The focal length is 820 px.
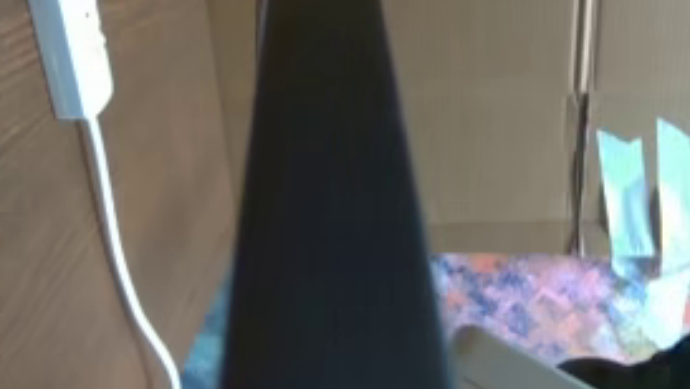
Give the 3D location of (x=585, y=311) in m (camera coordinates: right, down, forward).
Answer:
(0.316, 0.155, 1.097)

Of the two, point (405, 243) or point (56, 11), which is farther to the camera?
point (56, 11)

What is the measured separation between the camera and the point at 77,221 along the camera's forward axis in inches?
25.16

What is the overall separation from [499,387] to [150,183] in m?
0.65

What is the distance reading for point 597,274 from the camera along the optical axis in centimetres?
106.8

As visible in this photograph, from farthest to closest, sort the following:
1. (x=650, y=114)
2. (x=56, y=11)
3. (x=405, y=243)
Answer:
(x=650, y=114) > (x=56, y=11) > (x=405, y=243)

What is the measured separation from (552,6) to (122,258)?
54.0 centimetres

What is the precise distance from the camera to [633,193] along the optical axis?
1011mm

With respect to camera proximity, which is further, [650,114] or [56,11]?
[650,114]

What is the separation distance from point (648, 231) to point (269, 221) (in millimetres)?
1035

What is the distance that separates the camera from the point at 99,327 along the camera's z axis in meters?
0.68

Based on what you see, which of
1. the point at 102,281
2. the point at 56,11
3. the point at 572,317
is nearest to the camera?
the point at 56,11

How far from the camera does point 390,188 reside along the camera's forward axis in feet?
0.25

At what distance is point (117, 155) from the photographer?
0.71 metres

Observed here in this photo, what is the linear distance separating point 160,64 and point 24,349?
34.6 centimetres

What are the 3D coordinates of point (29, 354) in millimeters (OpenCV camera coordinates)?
(-219, 111, 567)

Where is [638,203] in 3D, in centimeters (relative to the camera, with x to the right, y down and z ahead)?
(35.9, 1.0, 101.6)

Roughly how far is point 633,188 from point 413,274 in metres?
1.00

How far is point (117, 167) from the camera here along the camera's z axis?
28.10 inches

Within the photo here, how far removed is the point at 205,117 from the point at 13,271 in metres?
0.44

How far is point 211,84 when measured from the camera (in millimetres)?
983

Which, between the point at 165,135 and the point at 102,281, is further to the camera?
the point at 165,135

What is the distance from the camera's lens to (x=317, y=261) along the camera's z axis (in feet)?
0.23
